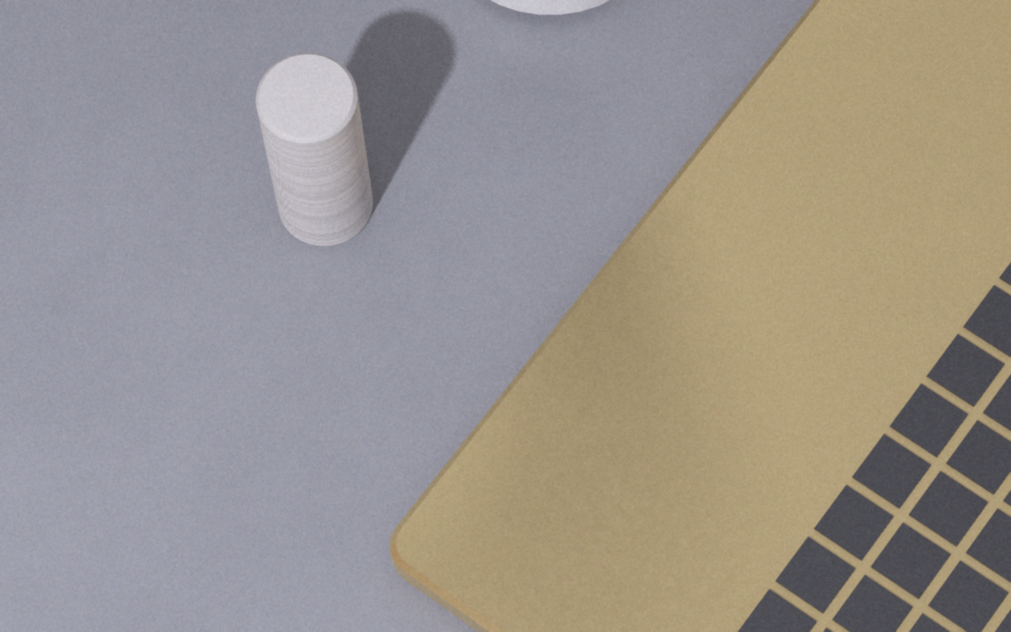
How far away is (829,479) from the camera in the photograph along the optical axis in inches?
33.51

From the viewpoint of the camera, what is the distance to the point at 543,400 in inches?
33.97

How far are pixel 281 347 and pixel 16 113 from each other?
0.373 feet

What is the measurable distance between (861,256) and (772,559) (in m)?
0.097

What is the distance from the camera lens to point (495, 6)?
0.928m

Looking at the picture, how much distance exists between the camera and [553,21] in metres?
0.926

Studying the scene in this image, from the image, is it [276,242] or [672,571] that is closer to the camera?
[672,571]

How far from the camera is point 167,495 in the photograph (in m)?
0.867

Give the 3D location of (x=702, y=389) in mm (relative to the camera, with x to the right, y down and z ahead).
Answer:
(56, 21, 863)

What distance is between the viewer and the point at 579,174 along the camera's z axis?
0.905 m

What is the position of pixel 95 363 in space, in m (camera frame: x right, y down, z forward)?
(-0.120, 0.014, 0.884)

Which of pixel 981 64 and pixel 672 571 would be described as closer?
pixel 672 571

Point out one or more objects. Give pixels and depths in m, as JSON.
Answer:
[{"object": "cylinder", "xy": [315, 148], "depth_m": 0.838}]

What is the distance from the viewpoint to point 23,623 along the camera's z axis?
2.796 ft

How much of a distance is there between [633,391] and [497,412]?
0.039 meters

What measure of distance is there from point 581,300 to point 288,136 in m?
0.102

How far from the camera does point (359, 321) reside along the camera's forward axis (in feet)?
2.911
